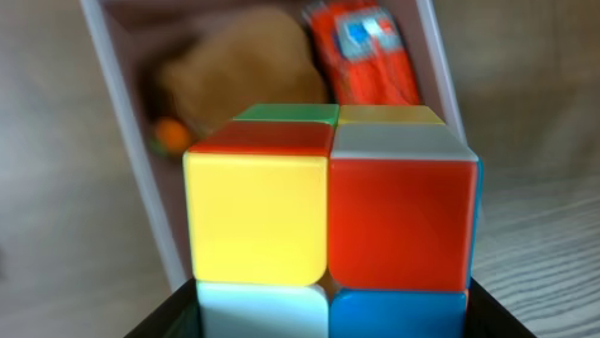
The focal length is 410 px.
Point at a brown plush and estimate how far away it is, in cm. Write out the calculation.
Position in the image: (246, 67)
Edges: (166, 91), (309, 49)
Size in the image = √((309 − 166)² + (91 − 49)²) = 149 px
True size ≈ 9.3 cm
Depth = focal length × true size / size in the image = 410 × 9.3 / 149 = 25.6 cm
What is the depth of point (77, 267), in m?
0.29
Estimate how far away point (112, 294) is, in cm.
29.6
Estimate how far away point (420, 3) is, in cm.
25.5
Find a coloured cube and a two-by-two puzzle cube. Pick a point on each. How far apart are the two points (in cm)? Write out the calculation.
Coloured cube: at (398, 329), depth ≈ 7.7 cm
Two-by-two puzzle cube: at (332, 186), depth ≈ 7.1 cm
Offset in the image plane ≈ 3.0 cm
Depth offset = 7.7 − 7.1 = 0.6 cm
Distance = √(offset in the image plane² + depth offset²) = √(3.0² + 0.6²) = 3.1 cm
